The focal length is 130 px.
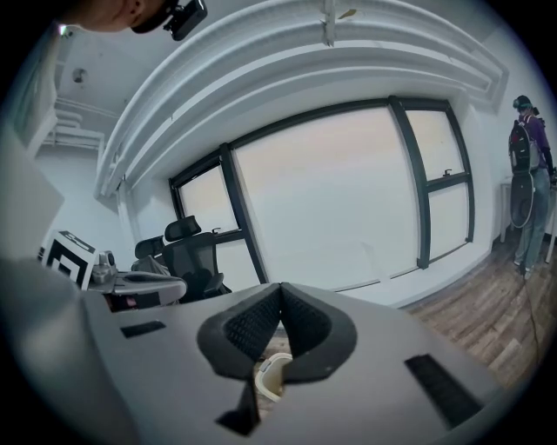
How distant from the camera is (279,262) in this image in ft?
4.29

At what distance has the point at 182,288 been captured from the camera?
152 mm

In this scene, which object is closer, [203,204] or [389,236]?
[389,236]

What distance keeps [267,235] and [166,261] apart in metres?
0.99

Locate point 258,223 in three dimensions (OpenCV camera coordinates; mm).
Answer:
(-197, 43, 1295)

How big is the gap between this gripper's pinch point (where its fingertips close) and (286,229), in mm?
1131

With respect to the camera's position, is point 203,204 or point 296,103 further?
point 203,204

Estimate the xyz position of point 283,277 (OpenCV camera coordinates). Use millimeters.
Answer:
(49, 621, 1330)

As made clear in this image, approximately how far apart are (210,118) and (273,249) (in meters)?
1.34

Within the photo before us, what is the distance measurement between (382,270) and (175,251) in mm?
1974

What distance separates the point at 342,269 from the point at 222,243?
4.293 ft

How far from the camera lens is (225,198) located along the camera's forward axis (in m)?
1.31

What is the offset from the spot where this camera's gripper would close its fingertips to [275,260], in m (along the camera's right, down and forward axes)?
(-0.026, 0.368, 1.210)

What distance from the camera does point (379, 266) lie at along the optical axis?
1.07 metres

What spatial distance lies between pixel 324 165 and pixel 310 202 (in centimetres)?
35.1

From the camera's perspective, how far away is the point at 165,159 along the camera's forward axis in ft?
3.49

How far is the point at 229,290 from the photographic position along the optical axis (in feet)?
3.27

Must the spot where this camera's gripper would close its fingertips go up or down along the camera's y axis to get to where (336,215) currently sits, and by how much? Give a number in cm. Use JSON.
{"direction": "up", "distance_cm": 8.4}

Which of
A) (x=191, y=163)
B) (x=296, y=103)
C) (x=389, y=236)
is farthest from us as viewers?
(x=191, y=163)

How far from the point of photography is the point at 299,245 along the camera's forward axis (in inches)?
48.35

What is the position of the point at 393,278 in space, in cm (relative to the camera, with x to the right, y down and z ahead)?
(114.9, 59.1, 99.8)

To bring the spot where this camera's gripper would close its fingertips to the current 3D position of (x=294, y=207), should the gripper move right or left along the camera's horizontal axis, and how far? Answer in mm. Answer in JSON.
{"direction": "right", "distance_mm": 151}

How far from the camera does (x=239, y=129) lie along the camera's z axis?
999 mm

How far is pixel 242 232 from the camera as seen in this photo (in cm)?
126.1

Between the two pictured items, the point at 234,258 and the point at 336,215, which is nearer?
the point at 336,215

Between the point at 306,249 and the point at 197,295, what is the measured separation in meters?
1.06

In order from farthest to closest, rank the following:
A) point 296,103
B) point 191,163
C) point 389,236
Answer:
point 191,163 → point 389,236 → point 296,103
